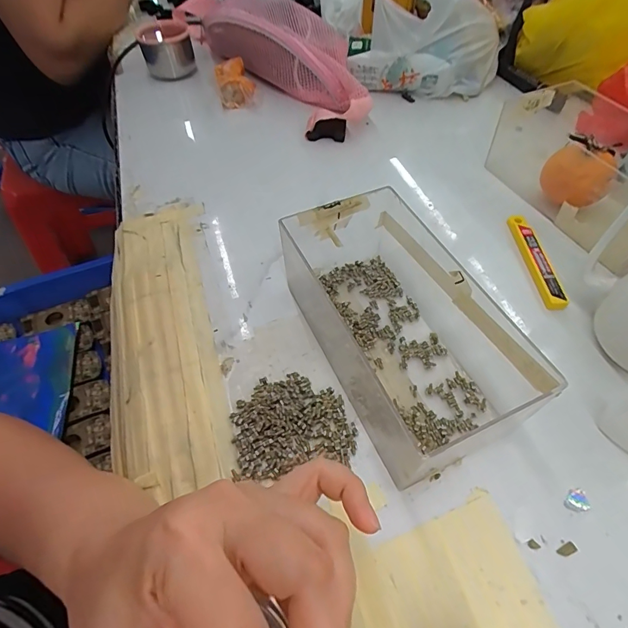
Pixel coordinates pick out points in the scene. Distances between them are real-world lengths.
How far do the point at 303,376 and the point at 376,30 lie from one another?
1.425ft

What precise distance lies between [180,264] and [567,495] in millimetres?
321

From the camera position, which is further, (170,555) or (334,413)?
(334,413)

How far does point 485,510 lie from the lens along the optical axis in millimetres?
238

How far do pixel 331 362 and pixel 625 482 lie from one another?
0.191 metres

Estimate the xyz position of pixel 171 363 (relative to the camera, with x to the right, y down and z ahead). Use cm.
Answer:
(-9.8, 3.4, 28.8)

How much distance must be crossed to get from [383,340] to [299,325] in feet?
0.208

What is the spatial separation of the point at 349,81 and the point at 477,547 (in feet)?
1.495

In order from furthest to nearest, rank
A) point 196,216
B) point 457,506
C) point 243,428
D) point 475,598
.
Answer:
point 196,216
point 243,428
point 457,506
point 475,598

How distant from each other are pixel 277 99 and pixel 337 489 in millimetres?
477

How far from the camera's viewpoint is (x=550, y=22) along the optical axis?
477mm

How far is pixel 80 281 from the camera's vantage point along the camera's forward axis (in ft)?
2.163

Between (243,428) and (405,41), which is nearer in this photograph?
(243,428)

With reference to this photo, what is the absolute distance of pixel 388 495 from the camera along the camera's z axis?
24.3cm

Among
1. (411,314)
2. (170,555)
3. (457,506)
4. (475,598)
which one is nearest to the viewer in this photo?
(170,555)

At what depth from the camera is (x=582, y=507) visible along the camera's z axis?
0.238 m

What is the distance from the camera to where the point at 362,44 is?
493 millimetres

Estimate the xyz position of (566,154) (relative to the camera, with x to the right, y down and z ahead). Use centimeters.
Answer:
(22.6, -14.3, 36.0)

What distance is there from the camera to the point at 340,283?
1.094ft

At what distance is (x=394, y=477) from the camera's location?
247mm

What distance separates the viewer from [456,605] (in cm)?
21.2

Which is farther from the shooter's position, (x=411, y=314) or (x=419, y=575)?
(x=411, y=314)

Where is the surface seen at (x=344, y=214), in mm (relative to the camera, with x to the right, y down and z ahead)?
(22, -72, 297)
